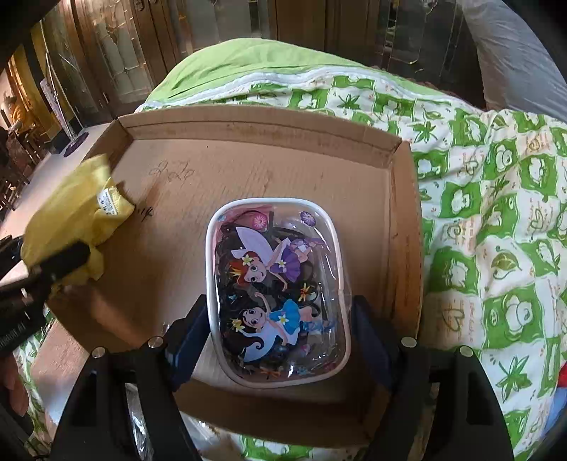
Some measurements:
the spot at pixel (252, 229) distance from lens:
0.118 meters.
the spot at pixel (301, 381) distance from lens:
0.088 meters.
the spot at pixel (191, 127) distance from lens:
0.174 meters.
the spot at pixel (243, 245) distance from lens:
0.113 meters.
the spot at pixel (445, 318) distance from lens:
0.098 meters.
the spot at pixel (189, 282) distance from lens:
0.135 meters.
